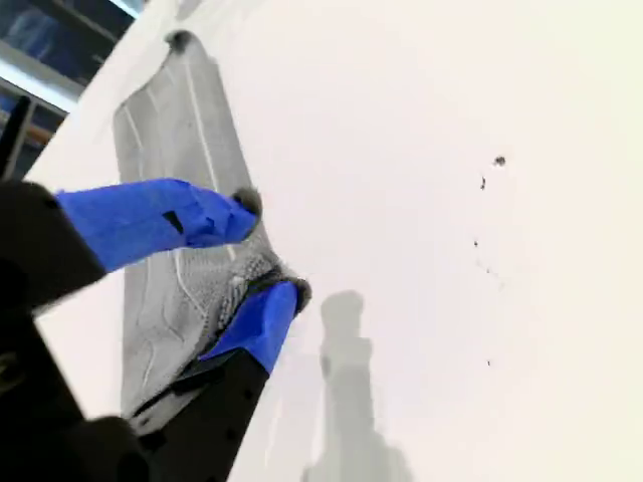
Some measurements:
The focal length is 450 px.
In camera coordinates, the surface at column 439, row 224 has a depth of 163mm.
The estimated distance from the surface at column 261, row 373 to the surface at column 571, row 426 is 78mm.
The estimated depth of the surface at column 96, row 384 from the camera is 268mm.
